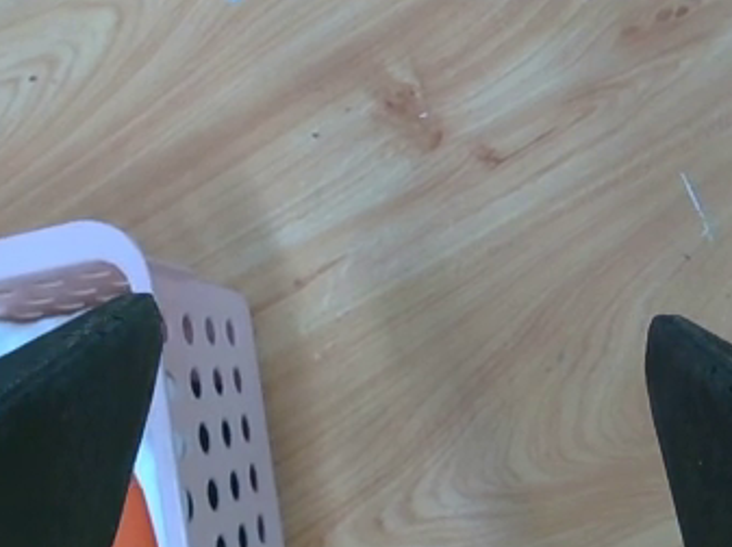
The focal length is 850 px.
Question: The point at (700, 485) vs the point at (402, 302): is the first one farther from the camera? Answer in JSON.
Answer: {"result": false}

Question: What's the range from the camera to the point at (487, 79) (inches)? Answer in JSON.
Answer: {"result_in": 10.8}

Question: depth from camera for the point at (670, 109)
(in inches) Answer in JSON.
Answer: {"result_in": 10.2}

Question: Checking: how far is the point at (392, 14) from my camera right now (inches)? Answer in JSON.
Answer: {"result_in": 11.3}

